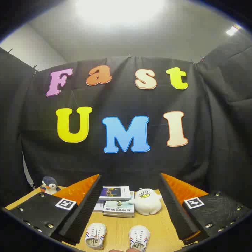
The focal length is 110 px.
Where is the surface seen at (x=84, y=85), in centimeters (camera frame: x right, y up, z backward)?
(-35.1, 39.5, -87.9)

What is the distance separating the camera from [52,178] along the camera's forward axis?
0.521 m

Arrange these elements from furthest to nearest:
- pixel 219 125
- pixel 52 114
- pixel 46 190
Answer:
pixel 52 114, pixel 219 125, pixel 46 190

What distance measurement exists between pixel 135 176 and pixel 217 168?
0.656m

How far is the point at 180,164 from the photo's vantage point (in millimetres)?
792

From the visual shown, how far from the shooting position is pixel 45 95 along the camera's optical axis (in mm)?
878

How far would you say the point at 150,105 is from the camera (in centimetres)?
84.5

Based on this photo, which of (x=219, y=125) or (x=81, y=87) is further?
(x=81, y=87)

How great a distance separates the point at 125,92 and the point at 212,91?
741 millimetres

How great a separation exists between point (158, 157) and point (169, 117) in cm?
36.4

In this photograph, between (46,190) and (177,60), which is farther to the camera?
(177,60)

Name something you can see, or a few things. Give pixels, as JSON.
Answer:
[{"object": "table", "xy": [120, 231]}]

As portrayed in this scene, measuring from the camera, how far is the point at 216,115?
70.3 centimetres

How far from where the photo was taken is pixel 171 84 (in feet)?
2.799

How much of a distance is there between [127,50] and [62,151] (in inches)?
93.38

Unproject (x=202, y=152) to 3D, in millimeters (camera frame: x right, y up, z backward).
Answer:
(618, -243, -754)

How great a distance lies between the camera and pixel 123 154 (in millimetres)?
826

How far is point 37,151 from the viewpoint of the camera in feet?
2.712
